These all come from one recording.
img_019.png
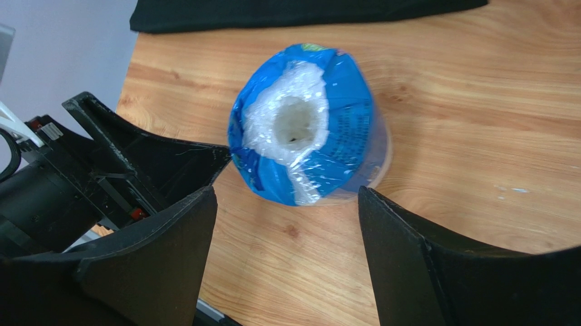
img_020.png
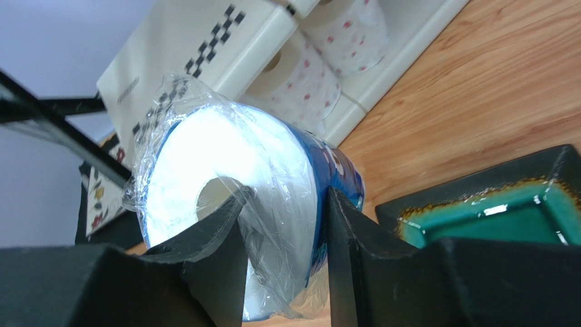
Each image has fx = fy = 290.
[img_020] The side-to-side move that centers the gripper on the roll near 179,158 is 58 millimetres left.
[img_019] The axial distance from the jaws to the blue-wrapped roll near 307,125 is 55 millimetres.
